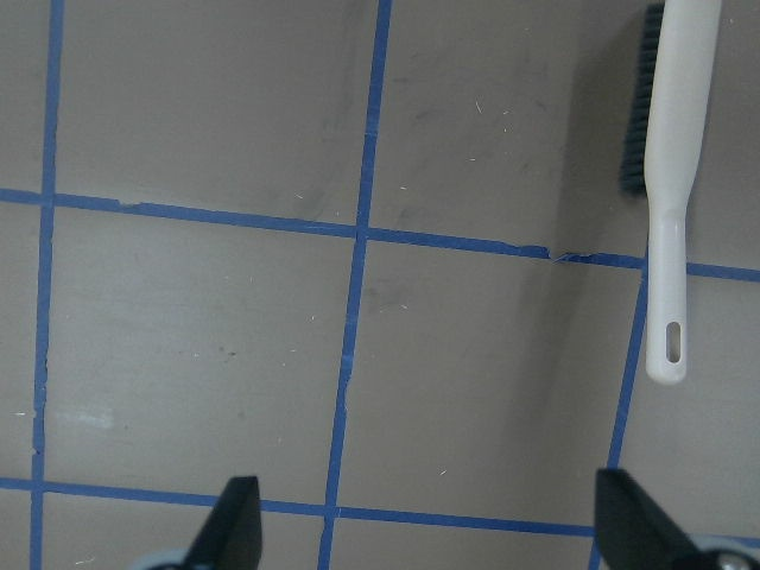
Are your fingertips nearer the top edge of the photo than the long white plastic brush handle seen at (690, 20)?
no

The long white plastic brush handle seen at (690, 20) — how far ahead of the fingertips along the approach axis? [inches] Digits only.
9.2

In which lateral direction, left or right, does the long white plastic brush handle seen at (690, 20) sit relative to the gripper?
right

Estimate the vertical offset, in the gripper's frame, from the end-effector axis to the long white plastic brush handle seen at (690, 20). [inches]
up: 8.4

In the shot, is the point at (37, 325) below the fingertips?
no

